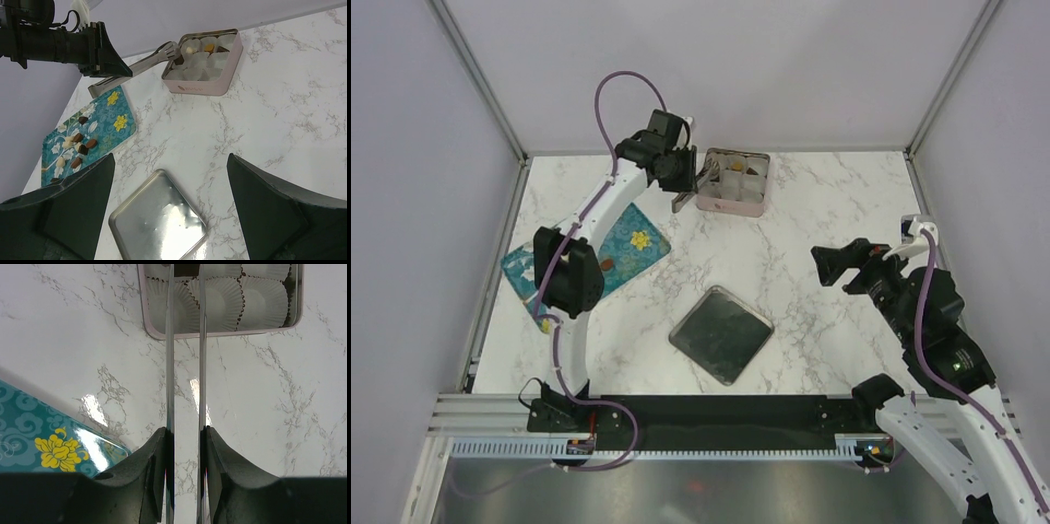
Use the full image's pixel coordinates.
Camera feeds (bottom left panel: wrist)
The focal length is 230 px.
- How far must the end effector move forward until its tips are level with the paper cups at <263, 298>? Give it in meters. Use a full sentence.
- The along-axis distance from the fingertips to the paper cups at <263, 298> works out to 0.212 meters.
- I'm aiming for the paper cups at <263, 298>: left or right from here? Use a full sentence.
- To grasp the paper cups at <263, 298>, the jaws have to slide right.
